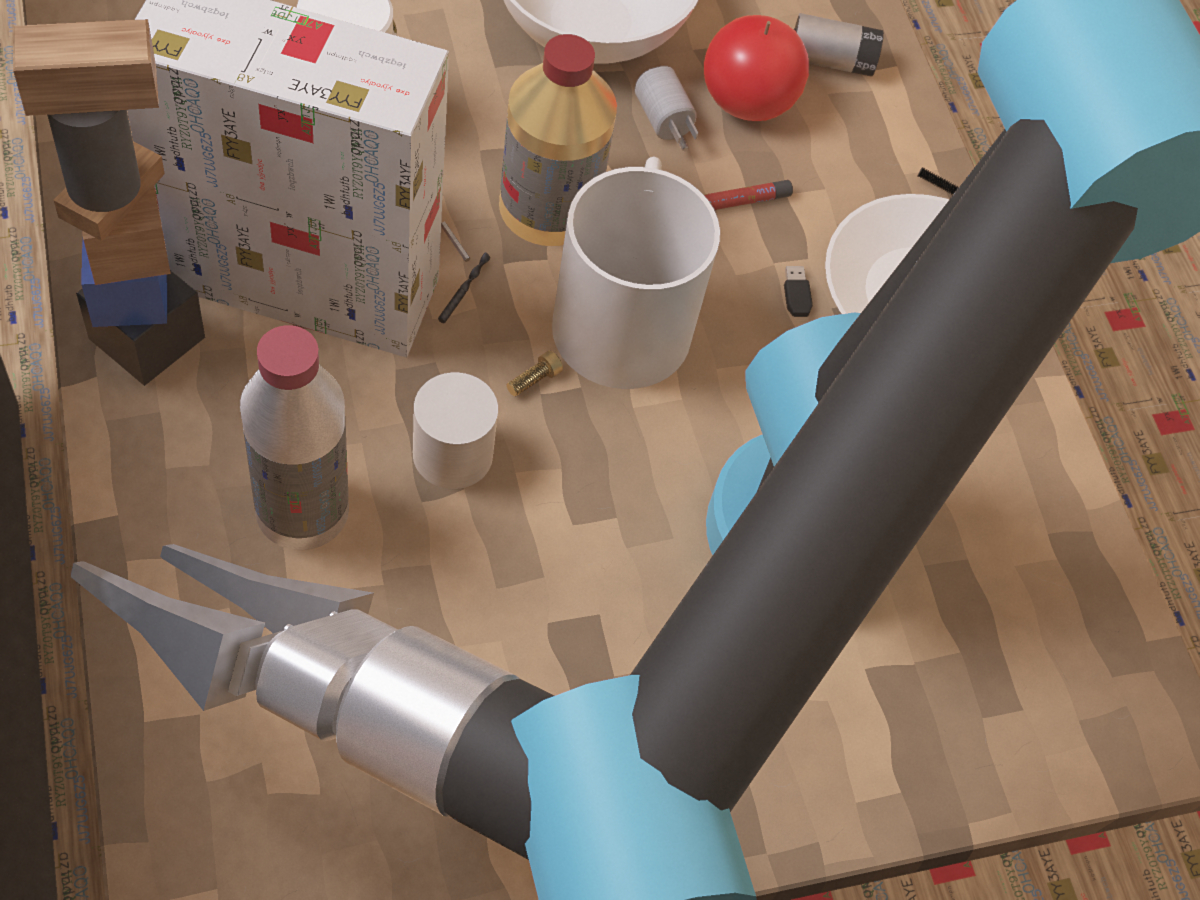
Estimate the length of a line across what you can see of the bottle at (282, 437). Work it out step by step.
Actual size ≈ 5.2 cm
Edges: (245, 440), (345, 434)
Size in pixels = √((345 − 245)² + (440 − 434)²) = 100 px
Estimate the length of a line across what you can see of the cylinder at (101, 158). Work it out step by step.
Actual size ≈ 3.7 cm
Edges: (61, 166), (134, 152)
Size in pixels = √((134 − 61)² + (166 − 152)²) = 74 px
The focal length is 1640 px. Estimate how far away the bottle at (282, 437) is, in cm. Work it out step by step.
Depth = focal length × actual size ÷ size in pixels = 1640 × 5.2 ÷ 100 = 85.3 cm
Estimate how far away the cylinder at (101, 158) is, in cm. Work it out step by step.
Depth = focal length × actual size ÷ size in pixels = 1640 × 3.7 ÷ 74 = 82.0 cm
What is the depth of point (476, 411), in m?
0.942
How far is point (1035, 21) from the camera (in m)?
0.674
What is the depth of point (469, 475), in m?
0.965
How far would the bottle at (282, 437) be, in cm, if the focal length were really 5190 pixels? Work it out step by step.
Depth = focal length × actual size ÷ size in pixels = 5190 × 5.2 ÷ 100 = 269.9 cm
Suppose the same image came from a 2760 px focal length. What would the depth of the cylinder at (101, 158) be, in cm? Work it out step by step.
Depth = focal length × actual size ÷ size in pixels = 2760 × 3.7 ÷ 74 = 138.0 cm
